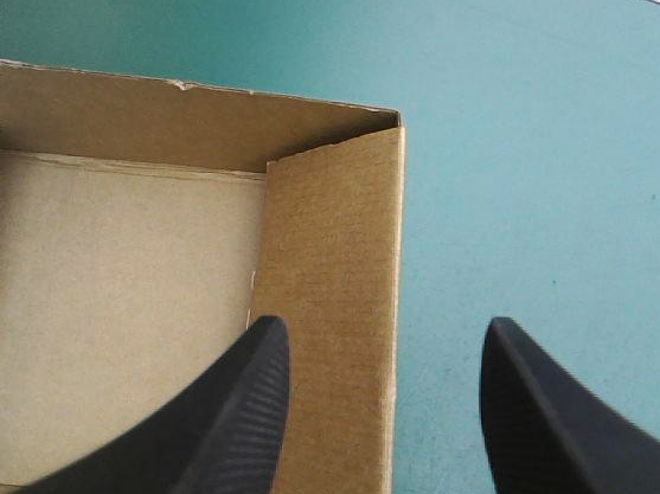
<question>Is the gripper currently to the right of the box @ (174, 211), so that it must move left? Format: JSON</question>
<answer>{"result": true}</answer>
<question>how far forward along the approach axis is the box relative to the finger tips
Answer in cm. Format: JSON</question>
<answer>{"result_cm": 21.7}</answer>
